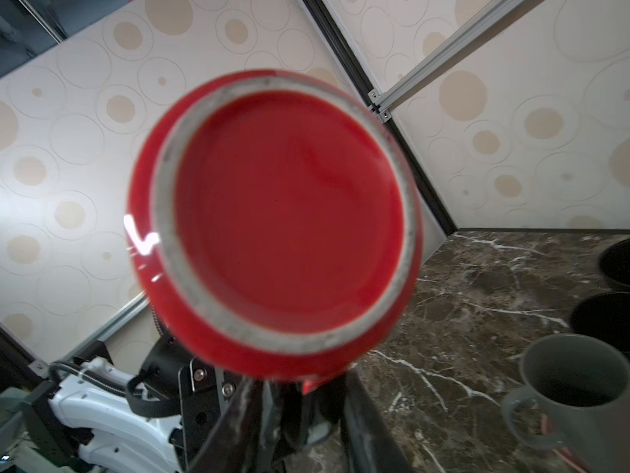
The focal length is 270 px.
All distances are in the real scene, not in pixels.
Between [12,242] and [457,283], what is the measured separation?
3.224ft

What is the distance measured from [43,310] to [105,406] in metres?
0.447

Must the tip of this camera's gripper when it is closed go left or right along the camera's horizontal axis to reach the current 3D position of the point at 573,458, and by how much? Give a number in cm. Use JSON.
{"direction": "right", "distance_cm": 28.8}

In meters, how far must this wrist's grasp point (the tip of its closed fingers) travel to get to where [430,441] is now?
0.434

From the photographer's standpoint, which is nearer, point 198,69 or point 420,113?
point 198,69

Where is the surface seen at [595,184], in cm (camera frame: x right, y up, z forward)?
(50.9, 9.0, 51.0)

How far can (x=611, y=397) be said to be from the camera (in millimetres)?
307

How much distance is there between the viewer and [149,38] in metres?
0.593

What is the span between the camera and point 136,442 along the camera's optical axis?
281mm

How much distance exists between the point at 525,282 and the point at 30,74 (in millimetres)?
1082

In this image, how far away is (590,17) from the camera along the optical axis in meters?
0.387

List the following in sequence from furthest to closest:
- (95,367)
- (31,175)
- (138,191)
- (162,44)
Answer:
(162,44)
(31,175)
(95,367)
(138,191)

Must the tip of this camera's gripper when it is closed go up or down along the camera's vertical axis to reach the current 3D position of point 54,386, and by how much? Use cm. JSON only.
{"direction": "down", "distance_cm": 11.9}

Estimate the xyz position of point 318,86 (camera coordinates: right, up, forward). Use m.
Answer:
(0.001, 0.041, 0.077)

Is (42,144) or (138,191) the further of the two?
(42,144)

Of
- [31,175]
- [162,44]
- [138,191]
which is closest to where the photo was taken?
[138,191]

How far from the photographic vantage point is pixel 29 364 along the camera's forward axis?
52.6 centimetres

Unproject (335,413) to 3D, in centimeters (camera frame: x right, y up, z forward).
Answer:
(0.6, -5.1, 8.3)

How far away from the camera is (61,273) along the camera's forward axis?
0.552 meters

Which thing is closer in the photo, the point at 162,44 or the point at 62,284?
the point at 62,284

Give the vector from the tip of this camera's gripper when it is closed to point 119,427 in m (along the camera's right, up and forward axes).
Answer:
(-0.206, -0.144, 0.181)

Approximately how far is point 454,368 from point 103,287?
742 millimetres

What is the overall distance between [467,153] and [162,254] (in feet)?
2.492

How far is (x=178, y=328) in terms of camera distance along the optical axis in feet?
0.194

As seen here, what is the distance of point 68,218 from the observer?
1.813ft

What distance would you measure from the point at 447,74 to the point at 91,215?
83.9 cm

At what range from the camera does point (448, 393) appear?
1.476ft
